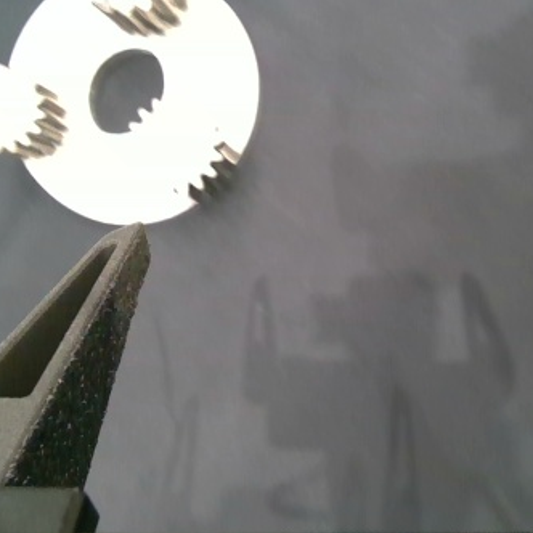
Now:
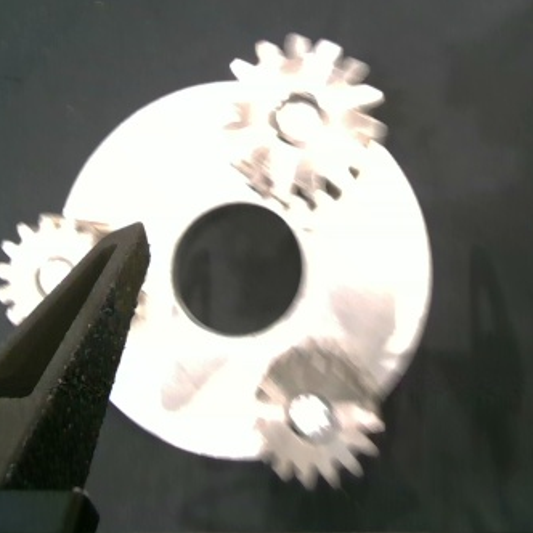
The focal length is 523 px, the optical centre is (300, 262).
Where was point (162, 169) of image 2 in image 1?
[67, 41]
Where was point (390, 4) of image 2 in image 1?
out of view
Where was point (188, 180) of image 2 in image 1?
[84, 44]
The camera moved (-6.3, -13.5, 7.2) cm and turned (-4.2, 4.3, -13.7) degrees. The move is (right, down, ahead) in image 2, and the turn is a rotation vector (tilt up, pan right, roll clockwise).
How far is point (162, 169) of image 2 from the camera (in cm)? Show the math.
Same point in image 1: (67, 41)
Lens distortion: small
Corrected for the turn = (67, 41) rotated by (4.2, -4.3, 13.7) degrees = (77, -72)
Disparity in y = -72 − 169 = -241 px
Pixels from centre = -72 − 262 = -334 px
Depth = (focal length × move down − pixels from centre × move ahead) ÷ disparity = (523 × (-13.5) − (-334) × 7.2) ÷ (-241) = (-7060.5 − (-2404.8)) ÷ (-241) = -4655.7 ÷ (-241) = 19.3 cm
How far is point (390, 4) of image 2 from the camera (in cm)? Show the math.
Same point in image 1: out of view, so can't triangulate
Depth ≈ 19.3 cm
